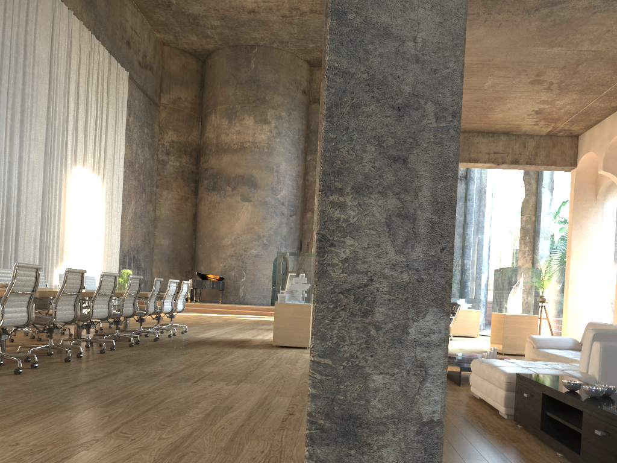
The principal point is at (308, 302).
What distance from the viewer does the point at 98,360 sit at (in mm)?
5983

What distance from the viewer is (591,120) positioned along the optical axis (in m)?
8.33

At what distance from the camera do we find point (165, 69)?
23.4 m

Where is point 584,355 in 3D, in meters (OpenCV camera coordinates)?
(2.17, 0.42, 4.16)

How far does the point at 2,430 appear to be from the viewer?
9.85ft

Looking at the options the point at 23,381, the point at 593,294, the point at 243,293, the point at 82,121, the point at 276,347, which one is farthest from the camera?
the point at 243,293

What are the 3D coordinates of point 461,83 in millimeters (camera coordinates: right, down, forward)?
(489, -703, 1697)

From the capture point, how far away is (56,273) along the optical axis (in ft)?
49.7

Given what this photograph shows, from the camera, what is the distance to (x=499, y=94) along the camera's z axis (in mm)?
7505

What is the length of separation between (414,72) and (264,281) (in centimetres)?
2161

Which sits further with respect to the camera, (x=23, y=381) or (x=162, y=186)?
(x=162, y=186)

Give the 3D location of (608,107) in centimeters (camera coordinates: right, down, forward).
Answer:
(440, -287, 778)

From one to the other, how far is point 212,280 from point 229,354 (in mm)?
15584

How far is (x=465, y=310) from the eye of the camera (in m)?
13.7

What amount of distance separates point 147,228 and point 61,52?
28.5 feet

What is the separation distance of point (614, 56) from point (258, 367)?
218 inches

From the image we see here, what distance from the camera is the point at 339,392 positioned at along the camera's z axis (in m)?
1.73

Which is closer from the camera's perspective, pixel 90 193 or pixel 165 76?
pixel 90 193

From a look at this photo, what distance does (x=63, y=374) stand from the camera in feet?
16.3

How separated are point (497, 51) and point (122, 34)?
17.1 meters

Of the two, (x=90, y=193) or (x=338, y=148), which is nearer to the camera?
(x=338, y=148)

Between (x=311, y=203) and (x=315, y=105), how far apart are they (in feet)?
15.0

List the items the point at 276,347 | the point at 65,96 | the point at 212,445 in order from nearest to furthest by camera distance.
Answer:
the point at 212,445 < the point at 276,347 < the point at 65,96
